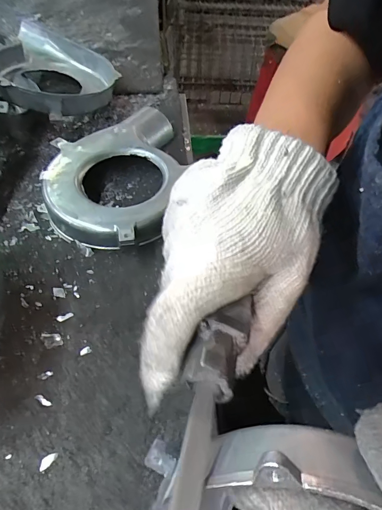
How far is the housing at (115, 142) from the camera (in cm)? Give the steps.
Edge pixels: (42, 173), (182, 173)
Real size ≈ 14.8 cm
Size in the image = 182 − 42 = 140 px
Focal length ≈ 360 px
Distance = focal length × real size ÷ size in the image = 360 × 14.8 ÷ 140 = 38.1 cm
